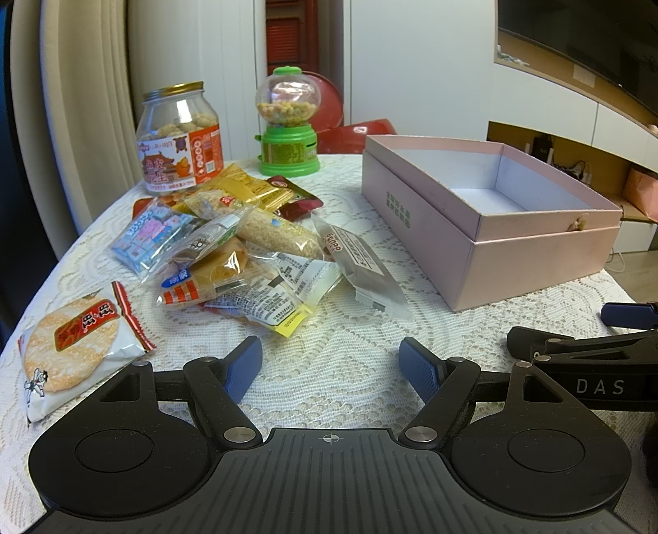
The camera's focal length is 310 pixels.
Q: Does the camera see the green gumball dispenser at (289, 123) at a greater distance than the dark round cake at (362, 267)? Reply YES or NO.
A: YES.
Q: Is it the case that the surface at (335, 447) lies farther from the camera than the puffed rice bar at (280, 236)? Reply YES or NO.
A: NO.
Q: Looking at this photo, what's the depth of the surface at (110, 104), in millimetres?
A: 389 mm.
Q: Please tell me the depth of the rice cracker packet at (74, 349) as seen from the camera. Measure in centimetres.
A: 12.9 cm.
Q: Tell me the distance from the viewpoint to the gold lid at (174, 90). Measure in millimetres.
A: 301 mm.
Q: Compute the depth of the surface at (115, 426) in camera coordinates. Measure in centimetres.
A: 5.3 cm.
